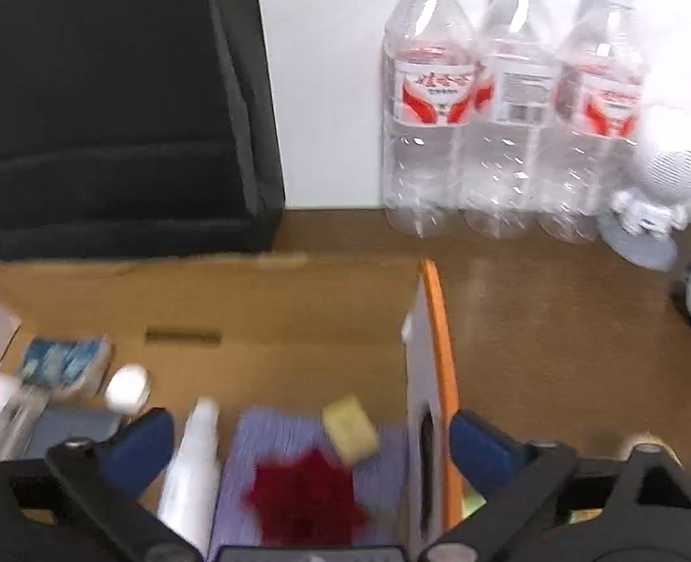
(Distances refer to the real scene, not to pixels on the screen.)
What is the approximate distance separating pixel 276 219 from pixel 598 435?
29.1 centimetres

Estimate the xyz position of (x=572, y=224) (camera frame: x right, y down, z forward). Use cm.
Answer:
(20.7, -5.3, 40.2)

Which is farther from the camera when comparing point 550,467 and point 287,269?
point 287,269

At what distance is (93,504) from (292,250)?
1.086ft

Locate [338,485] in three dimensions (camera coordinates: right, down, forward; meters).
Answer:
(-0.002, 0.090, 0.198)

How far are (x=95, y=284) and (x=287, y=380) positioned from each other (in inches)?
5.63

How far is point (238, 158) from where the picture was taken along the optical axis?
281 millimetres

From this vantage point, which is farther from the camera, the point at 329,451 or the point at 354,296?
the point at 354,296

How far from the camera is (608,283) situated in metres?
0.35

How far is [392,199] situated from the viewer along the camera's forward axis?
1.350ft

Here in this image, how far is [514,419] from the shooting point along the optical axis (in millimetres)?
269

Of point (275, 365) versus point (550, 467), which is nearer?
point (550, 467)

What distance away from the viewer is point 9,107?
0.828 feet

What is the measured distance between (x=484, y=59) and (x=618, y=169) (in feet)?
0.51

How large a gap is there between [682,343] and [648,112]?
185 mm

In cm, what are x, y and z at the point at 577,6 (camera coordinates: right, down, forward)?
(17.9, -20.8, 29.1)

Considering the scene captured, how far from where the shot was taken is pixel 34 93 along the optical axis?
9.77 inches

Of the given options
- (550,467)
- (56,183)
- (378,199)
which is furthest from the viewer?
(378,199)

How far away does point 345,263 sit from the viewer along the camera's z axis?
0.879ft

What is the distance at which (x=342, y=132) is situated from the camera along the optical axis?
1.293 ft

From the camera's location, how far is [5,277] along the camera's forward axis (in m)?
0.29

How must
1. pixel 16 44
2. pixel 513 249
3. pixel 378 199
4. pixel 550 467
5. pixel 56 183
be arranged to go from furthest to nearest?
1. pixel 378 199
2. pixel 513 249
3. pixel 56 183
4. pixel 16 44
5. pixel 550 467

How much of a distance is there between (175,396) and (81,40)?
0.23 metres
